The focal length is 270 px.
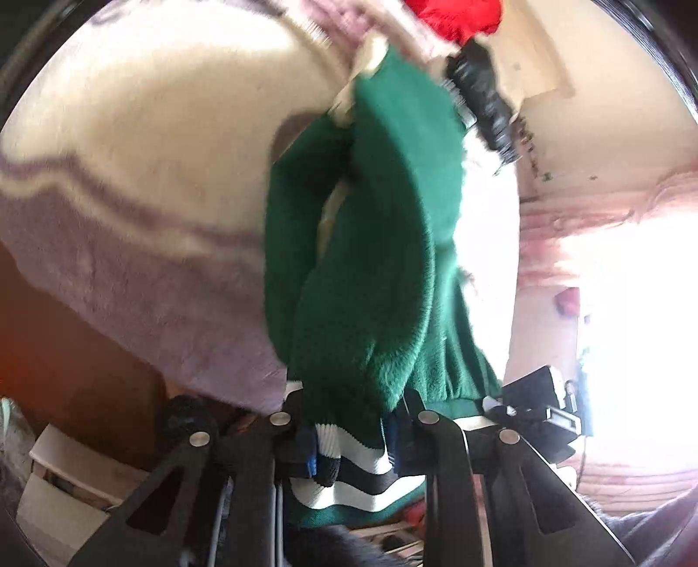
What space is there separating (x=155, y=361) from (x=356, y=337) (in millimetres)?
182

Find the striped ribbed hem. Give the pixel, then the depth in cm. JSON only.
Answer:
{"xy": [349, 471], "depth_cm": 8.8}

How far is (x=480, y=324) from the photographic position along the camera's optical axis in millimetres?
490

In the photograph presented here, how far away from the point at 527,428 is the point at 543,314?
1470mm

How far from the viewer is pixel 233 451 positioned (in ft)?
0.21

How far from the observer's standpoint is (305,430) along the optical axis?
7.7 centimetres

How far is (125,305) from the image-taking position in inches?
6.04

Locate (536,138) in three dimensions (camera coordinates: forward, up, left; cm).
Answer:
(129.2, 108.7, -130.5)

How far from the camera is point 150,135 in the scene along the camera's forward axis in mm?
153

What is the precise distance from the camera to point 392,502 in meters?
0.09

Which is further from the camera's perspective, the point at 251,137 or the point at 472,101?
the point at 472,101

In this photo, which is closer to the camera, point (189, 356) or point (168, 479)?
point (168, 479)

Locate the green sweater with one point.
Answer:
(371, 271)

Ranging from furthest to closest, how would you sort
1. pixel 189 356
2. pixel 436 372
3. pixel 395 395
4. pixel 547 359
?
pixel 547 359, pixel 189 356, pixel 436 372, pixel 395 395

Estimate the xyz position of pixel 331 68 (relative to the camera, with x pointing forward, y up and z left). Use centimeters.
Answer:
(26.1, 30.0, 2.5)

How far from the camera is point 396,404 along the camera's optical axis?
92 millimetres

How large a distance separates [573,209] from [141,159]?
1956mm

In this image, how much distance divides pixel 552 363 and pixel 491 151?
118.9 centimetres

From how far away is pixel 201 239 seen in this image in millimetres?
190
